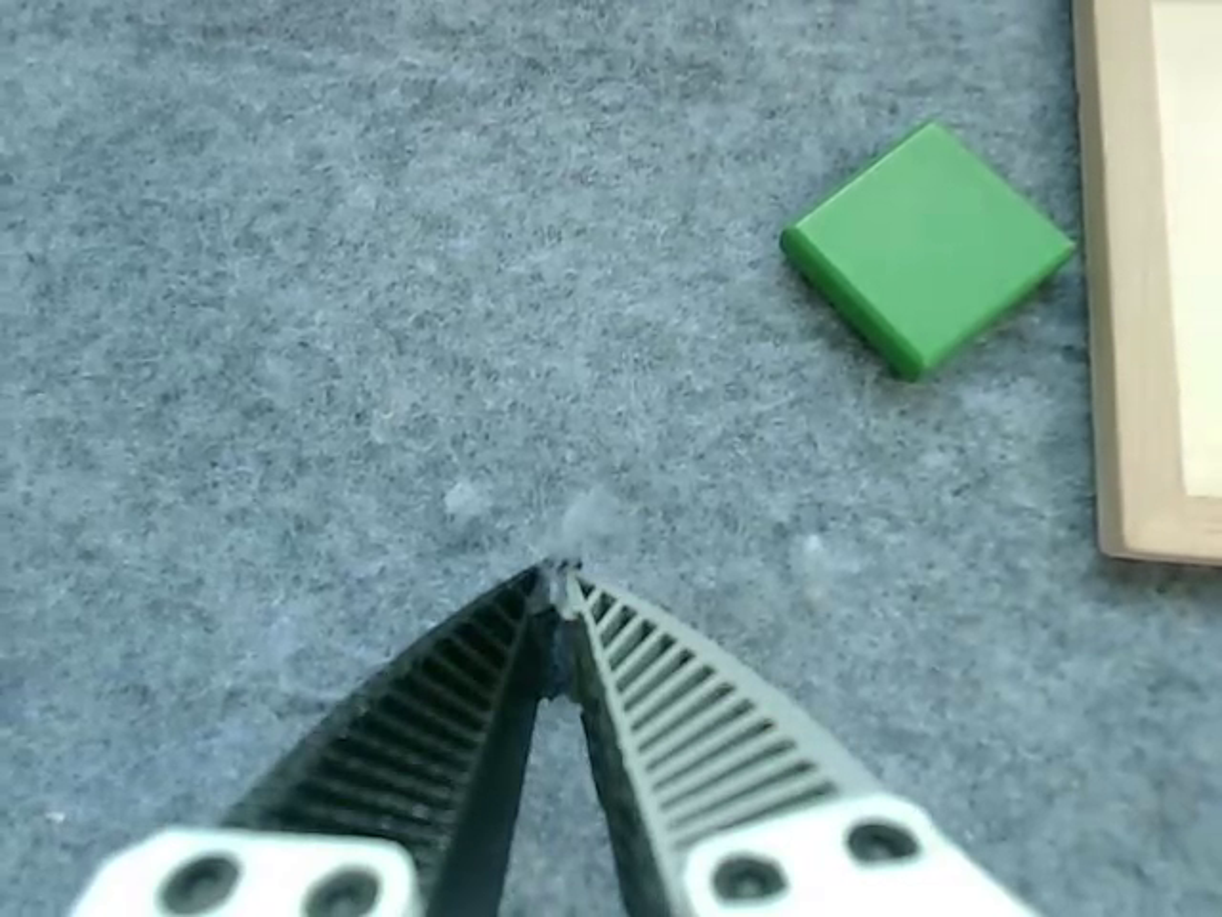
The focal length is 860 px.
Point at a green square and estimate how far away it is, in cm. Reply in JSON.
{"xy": [930, 245], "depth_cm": 14.7}
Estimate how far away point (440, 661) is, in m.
0.107
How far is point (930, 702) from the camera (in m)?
0.138
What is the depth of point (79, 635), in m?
0.155
